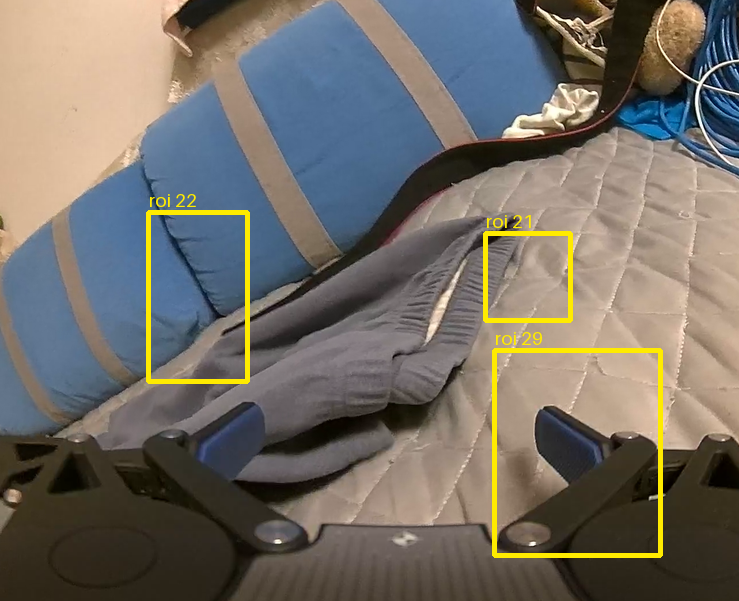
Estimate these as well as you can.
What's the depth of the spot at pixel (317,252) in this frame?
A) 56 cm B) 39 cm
A)
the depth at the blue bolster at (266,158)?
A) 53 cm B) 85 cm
A)
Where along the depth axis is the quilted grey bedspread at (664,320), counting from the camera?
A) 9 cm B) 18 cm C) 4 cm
B)
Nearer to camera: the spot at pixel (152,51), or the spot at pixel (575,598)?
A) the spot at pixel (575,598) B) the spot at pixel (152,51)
A)
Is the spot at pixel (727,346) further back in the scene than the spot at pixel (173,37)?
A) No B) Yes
A)
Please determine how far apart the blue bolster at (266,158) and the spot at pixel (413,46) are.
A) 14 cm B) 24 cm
B)
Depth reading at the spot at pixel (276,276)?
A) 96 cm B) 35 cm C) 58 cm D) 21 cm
C)
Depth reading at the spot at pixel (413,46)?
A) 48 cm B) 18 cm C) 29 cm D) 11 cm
A)
